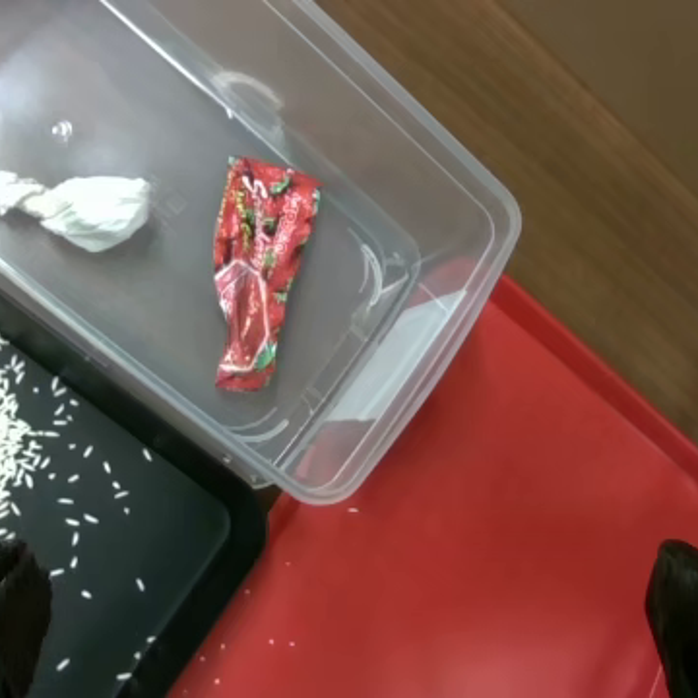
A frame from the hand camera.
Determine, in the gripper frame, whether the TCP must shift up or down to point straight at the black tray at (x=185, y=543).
Down
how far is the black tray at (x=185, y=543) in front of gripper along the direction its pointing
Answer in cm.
~17.2 centimetres
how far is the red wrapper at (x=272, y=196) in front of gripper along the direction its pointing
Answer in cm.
~29.4 centimetres
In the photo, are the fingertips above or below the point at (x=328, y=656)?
Above
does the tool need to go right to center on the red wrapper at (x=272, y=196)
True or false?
False
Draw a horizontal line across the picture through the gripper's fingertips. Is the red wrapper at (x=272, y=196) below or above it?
Above
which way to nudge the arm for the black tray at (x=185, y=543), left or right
Left
